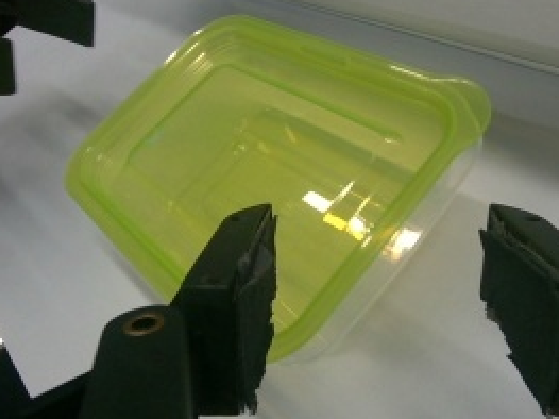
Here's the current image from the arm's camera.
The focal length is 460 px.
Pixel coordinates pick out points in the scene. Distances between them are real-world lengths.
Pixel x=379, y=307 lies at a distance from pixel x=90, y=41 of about 20.7 cm.
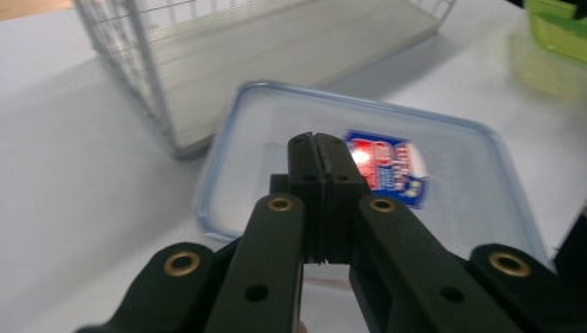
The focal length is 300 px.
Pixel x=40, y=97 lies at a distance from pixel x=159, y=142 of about 11.4 cm.
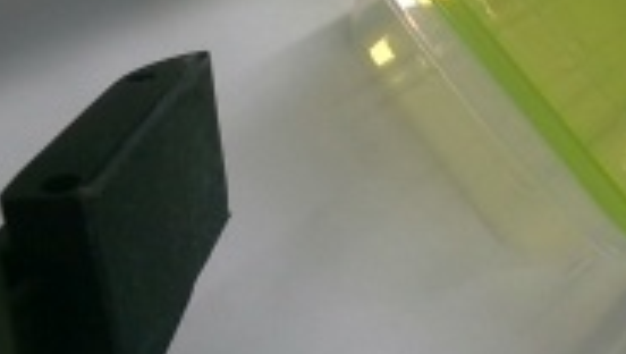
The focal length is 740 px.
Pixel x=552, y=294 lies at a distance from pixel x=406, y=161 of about 4.9 cm.
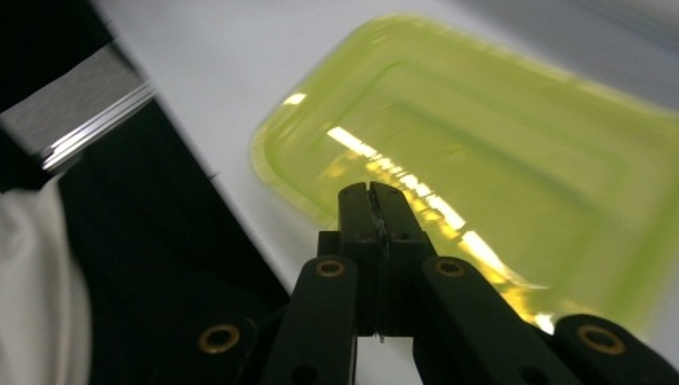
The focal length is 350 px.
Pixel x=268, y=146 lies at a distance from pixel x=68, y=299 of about 19.9 cm.
